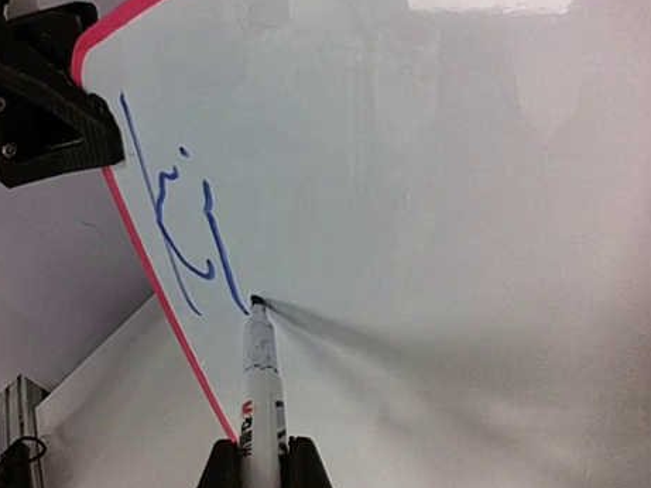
**Question:** Estimate depth: the white marker pen located at <260, 367>.
**Answer:** 11.2 cm

**Question:** From where this photo was taken, how far away is pixel <198, 66>?
**Answer:** 11.0 cm

**Question:** Find which of pixel <148, 268> and pixel <157, 467> lies farther from the camera.
**Answer:** pixel <157, 467>

**Question:** I'd like to know which is nearer the camera: pixel <278, 174> or pixel <144, 374>.
**Answer:** pixel <278, 174>

**Question:** In this picture, how far from the camera is pixel <17, 456>?
**Answer:** 44.2 cm

**Question:** Where along the depth axis is pixel <321, 120>, counting from the camera?
**Answer:** 9.8 cm

**Question:** Checking: how far is the white marker pen located at <260, 367> from pixel <198, 66>?
**Answer:** 7.4 cm

